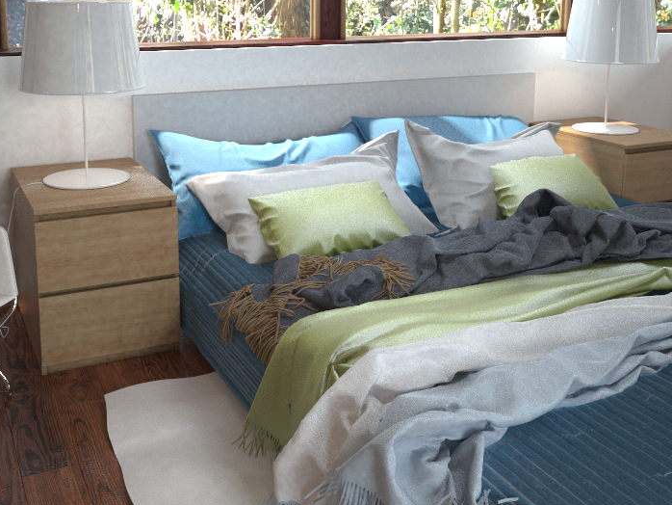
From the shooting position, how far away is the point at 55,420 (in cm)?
233

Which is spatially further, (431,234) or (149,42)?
(149,42)

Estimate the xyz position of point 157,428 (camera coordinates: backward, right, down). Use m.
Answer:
(-2.26, -0.47, 0.45)

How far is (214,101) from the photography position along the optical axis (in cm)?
316

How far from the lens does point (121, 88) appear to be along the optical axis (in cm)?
254

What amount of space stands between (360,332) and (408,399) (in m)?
0.31

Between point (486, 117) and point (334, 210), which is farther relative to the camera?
point (486, 117)

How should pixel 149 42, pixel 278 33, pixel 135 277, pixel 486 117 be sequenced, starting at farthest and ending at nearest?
pixel 486 117 > pixel 278 33 > pixel 149 42 > pixel 135 277

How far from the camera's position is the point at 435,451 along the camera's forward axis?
62.8 inches

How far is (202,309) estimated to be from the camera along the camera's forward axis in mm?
2552

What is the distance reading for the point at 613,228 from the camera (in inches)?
95.0

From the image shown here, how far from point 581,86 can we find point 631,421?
2.58m

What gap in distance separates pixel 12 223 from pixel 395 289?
1.51m

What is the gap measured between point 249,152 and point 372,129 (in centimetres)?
59

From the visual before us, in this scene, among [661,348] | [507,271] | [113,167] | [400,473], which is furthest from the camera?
[113,167]

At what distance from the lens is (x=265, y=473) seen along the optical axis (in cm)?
210

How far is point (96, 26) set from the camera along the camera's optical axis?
2.46m

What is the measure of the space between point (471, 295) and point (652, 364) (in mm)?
460

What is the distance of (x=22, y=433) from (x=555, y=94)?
2800 mm

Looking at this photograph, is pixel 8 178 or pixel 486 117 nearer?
pixel 8 178

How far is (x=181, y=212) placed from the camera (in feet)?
9.47

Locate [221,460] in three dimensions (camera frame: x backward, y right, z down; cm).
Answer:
(-214, -28, 50)

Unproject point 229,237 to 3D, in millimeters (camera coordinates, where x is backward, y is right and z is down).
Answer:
(-2765, -349, -50)
